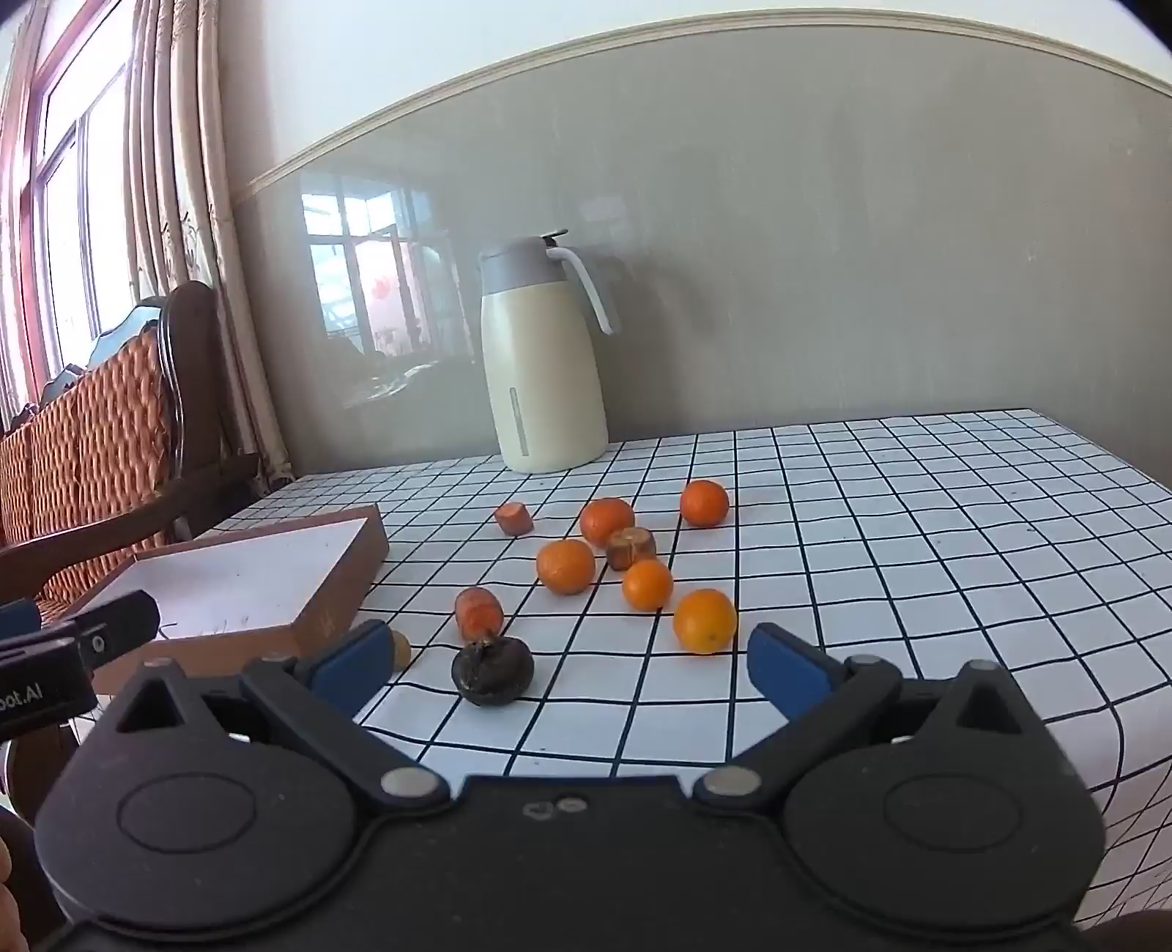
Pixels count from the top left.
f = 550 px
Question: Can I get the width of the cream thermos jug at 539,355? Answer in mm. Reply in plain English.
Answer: Something like 125 mm.

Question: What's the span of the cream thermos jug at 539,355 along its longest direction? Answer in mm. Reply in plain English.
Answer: 268 mm or so.

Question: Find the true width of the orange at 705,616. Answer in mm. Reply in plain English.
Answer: 33 mm

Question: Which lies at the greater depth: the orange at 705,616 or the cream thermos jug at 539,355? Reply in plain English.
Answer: It would be the cream thermos jug.

